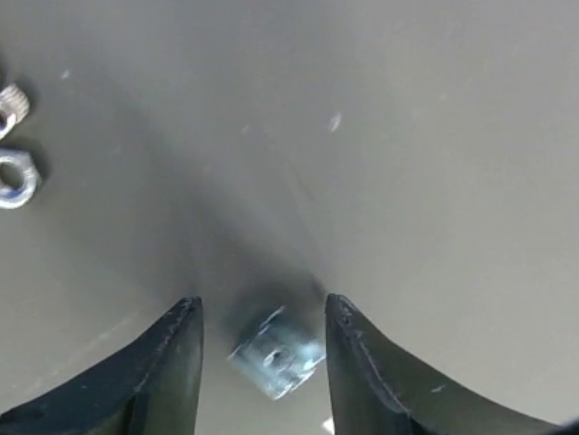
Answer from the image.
**Question:** If an object at the centre and the small square nut at (x=5, y=110) were listed from left to right, would the small square nut at (x=5, y=110) be listed after or before the centre object?
**Answer:** before

**Question:** Of the gripper's right or left sides in the wrist camera view, which one lacks the small square nut at (x=5, y=110)?
**Answer:** right

